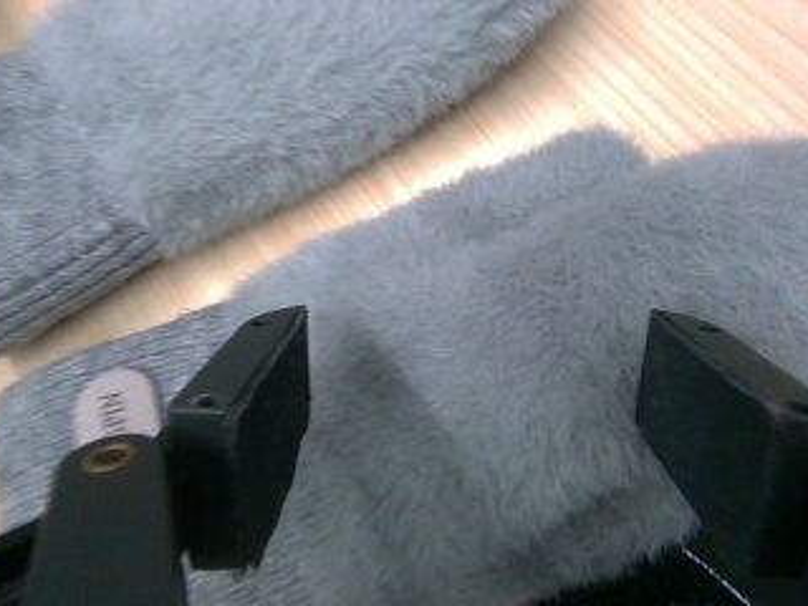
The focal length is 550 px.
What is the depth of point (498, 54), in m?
0.16
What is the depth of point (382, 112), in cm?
15.2
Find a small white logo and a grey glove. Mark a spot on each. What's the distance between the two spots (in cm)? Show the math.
Small white logo: pixel (119, 410), depth ≈ 11.3 cm
Grey glove: pixel (89, 152), depth ≈ 14.4 cm
Gap in the image plane ≈ 6.7 cm
Depth gap = 14.4 − 11.3 = 3.1 cm
Distance = √(gap in the image plane² + depth gap²) = √(6.7² + 3.1²) = 7.4 cm
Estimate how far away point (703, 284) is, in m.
0.10
